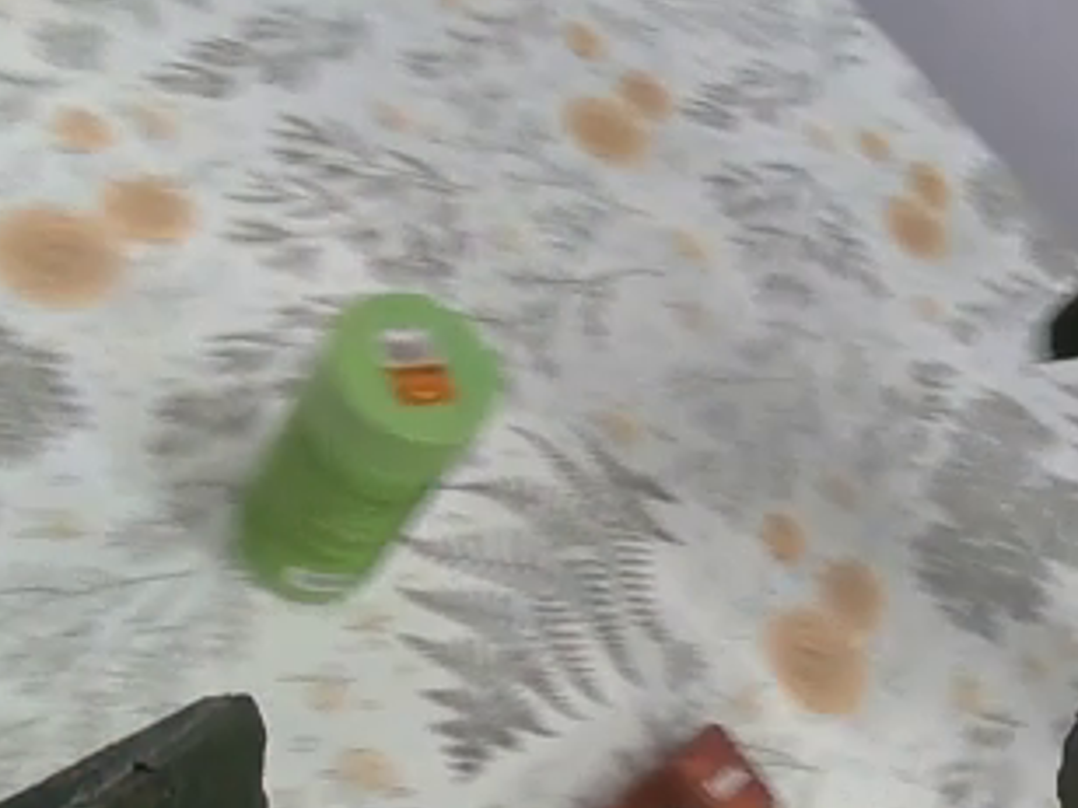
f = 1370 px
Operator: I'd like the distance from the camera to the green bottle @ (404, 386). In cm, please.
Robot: 37.2
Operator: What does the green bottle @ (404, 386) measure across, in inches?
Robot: 1.7
